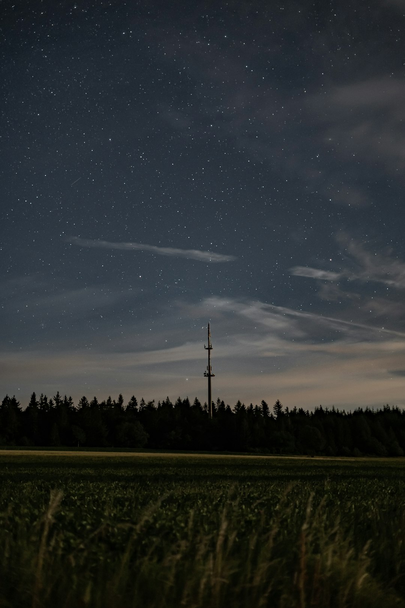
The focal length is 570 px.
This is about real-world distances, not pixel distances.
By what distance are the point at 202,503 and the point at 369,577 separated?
4.40 meters

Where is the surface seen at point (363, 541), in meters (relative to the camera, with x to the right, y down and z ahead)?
(2.46, 3.63, 8.67)

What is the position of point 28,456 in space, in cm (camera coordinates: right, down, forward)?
(-1615, 1416, 5272)

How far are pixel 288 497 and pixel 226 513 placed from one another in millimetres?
4693

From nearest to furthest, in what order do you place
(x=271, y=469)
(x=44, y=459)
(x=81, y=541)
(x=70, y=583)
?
(x=70, y=583) < (x=81, y=541) < (x=271, y=469) < (x=44, y=459)

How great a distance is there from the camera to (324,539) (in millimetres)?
7070

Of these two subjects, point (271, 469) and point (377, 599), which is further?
point (271, 469)

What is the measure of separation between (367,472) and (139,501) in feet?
98.7

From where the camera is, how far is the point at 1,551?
656cm

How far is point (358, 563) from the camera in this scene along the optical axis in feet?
22.0

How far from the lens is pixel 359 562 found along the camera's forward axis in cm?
675

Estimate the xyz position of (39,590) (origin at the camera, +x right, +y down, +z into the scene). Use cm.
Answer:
(-161, 282, 559)

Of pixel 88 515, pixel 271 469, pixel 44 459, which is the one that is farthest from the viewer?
pixel 44 459

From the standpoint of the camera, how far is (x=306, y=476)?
30609 mm

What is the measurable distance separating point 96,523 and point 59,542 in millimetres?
1367

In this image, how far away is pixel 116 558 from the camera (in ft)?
20.6

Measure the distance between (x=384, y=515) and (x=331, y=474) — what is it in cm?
2339

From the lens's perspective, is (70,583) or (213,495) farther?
(213,495)

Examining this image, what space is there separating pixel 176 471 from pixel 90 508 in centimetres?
2336

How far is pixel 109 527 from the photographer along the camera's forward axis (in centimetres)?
761

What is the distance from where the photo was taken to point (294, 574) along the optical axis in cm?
615

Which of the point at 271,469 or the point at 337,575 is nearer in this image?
the point at 337,575

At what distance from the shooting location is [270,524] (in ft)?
26.1
